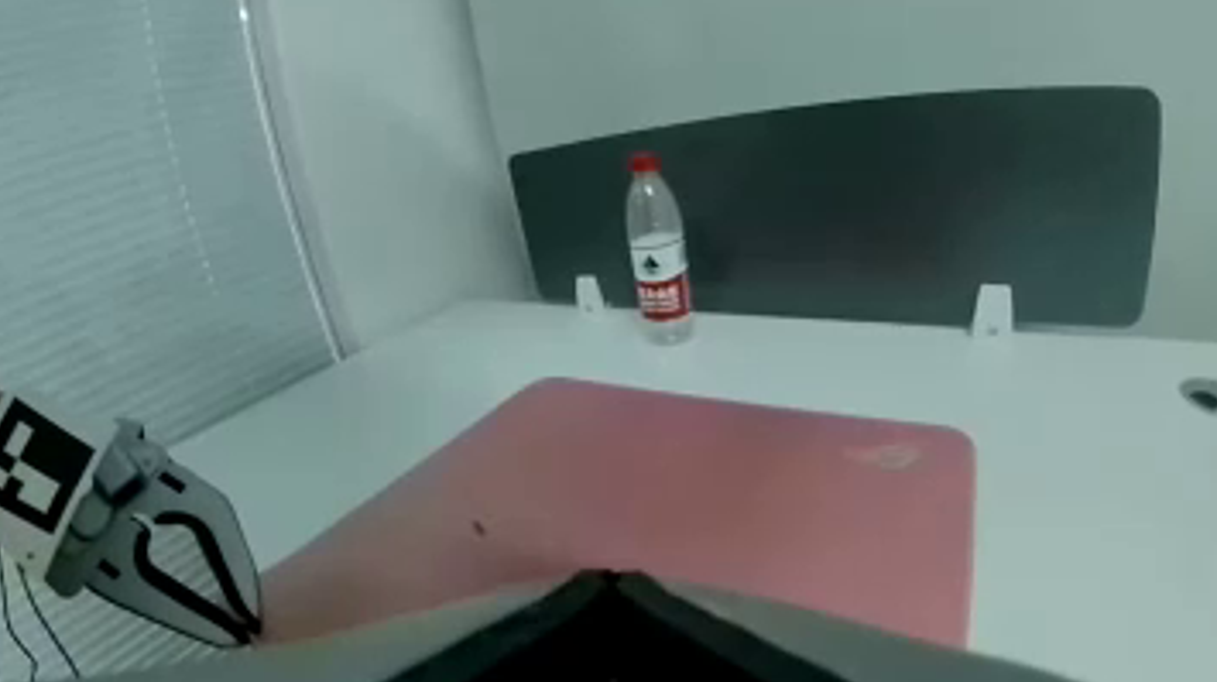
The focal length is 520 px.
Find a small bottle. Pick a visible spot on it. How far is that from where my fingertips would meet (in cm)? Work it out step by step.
Where the fingertips would meet: pixel (578, 558), depth ≈ 10.7 cm
Small bottle: pixel (656, 224), depth ≈ 58.4 cm
Ahead = object depth − fingertip depth = 58.4 − 10.7 = 47.7 cm
Right of the fingertips ≈ 6.0 cm
Down from the fingertips ≈ -15.7 cm
Distance = √(ahead² + right² + down²) = √(47.7² + 6.0² + (-15.7)²) = 50.6 cm
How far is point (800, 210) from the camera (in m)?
0.579
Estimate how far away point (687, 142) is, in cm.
62.3
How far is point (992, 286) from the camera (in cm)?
47.6
